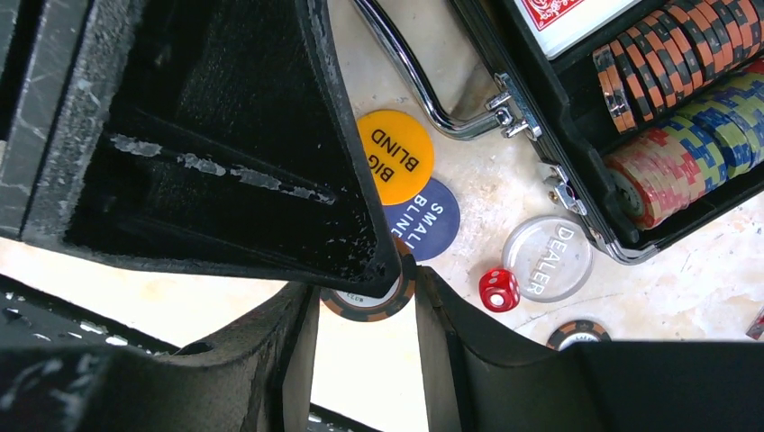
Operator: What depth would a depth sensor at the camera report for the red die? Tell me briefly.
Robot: The depth is 0.206 m.
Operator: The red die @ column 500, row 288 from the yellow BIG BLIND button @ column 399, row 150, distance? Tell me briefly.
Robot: The distance is about 0.090 m.
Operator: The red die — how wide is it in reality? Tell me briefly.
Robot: Approximately 0.020 m.
